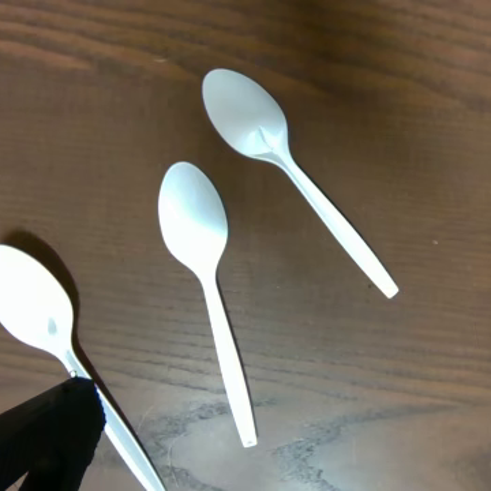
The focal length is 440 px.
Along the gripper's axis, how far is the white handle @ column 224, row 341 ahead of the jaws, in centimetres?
13.6 cm.

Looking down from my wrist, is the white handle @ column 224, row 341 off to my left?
Yes.

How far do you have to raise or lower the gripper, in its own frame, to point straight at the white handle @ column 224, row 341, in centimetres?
9.0 cm down.

